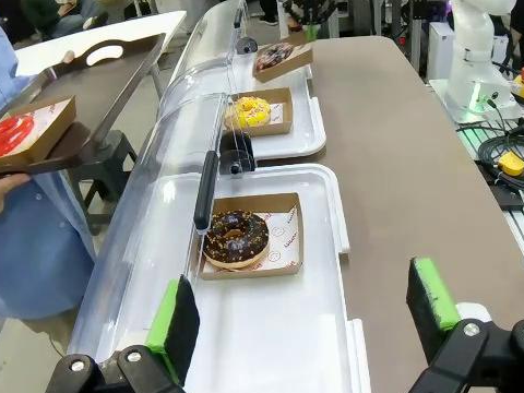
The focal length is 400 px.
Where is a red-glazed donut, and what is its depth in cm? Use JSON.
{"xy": [9, 133], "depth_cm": 41.4}
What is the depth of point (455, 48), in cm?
92.9
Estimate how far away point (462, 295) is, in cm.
43.0
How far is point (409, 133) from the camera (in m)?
0.698
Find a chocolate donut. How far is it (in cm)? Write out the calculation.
Location: (237, 235)
Opposite edges: (205, 240), (268, 240)
Size in the image = 268 - 205 = 63 px
Actual size ~ 8.2 cm
Distance from the camera = focal length * actual size / size in the image = 400 * 8.2 / 63 = 52.1 cm
